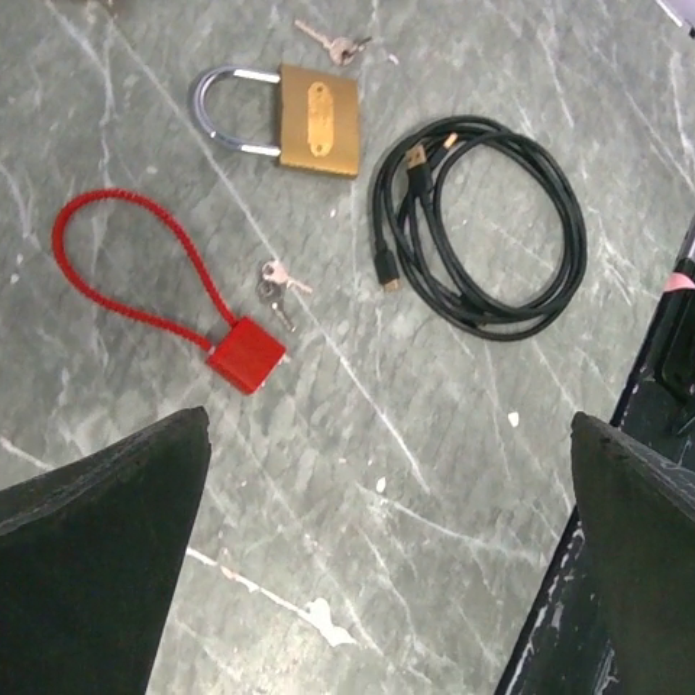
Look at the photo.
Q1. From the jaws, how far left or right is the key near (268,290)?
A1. 8.2 cm left

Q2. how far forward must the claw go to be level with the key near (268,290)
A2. 18.1 cm

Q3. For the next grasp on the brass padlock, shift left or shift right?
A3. left

